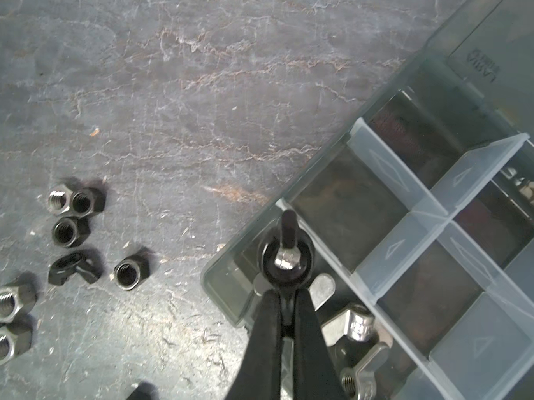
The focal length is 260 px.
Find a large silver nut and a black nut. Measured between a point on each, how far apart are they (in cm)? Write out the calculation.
Large silver nut: pixel (12, 301), depth ≈ 20.5 cm
Black nut: pixel (69, 229), depth ≈ 21.0 cm
Gap in the image plane ≈ 6.6 cm
Depth gap = 21.0 - 20.5 = 0.5 cm
Straight-line distance = sqrt(gap in the image plane^2 + depth gap^2) = sqrt(6.6^2 + 0.5^2) = 6.6 cm
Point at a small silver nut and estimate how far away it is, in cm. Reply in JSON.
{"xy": [7, 342], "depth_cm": 19.9}
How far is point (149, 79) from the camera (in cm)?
22.6
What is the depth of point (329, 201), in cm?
20.3
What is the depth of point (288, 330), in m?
0.09
